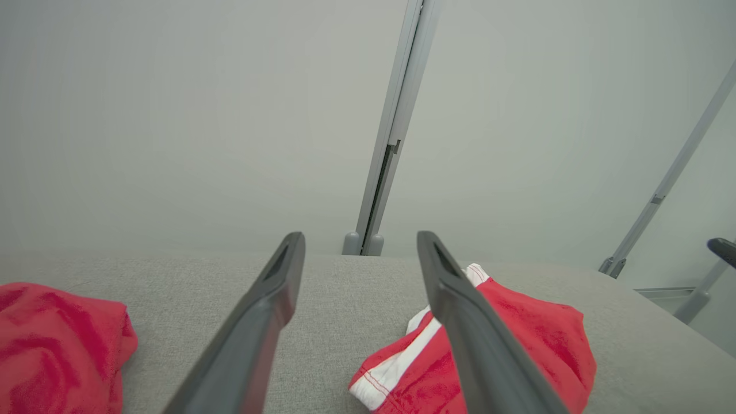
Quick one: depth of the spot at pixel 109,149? The camera is separated from the spot at pixel 109,149 by 53.3 centimetres.
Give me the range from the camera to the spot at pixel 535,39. The spot at pixel 535,39 is at a depth of 62.6 centimetres.
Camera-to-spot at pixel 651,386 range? From the lens, the spot at pixel 651,386 is about 30.1 centimetres away.
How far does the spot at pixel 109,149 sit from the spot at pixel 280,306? The spot at pixel 109,149 lies at a distance from the spot at pixel 280,306 of about 68.2 centimetres.
